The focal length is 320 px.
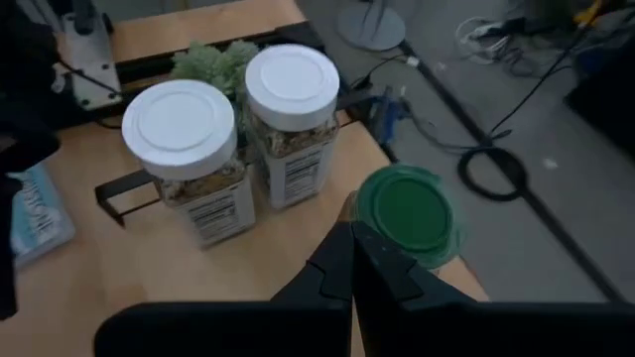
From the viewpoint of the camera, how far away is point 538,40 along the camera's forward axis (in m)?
1.922

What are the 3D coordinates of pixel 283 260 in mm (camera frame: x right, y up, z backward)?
(-24, -53, -210)

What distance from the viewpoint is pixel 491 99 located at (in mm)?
1638

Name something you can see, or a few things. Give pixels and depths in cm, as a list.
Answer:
- green-lidded jar (409,215): 12.4 cm

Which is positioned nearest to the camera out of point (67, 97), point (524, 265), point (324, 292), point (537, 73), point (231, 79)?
point (324, 292)

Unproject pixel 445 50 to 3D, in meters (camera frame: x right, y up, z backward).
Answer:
(0.706, 0.728, -1.793)

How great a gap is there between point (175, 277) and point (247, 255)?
0.148 ft

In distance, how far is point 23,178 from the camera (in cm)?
35.4

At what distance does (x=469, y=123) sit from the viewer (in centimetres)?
154.2

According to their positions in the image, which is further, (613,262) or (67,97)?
(613,262)

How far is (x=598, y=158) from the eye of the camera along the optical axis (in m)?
1.540

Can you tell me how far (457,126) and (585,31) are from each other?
92.4 cm

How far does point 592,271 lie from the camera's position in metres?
1.251

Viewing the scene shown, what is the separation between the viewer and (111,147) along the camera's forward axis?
400mm

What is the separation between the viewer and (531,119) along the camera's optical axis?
63.28 inches

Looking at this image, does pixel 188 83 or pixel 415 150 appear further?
pixel 415 150

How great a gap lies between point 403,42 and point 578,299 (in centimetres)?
144.2

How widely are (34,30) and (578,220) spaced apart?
1762 mm
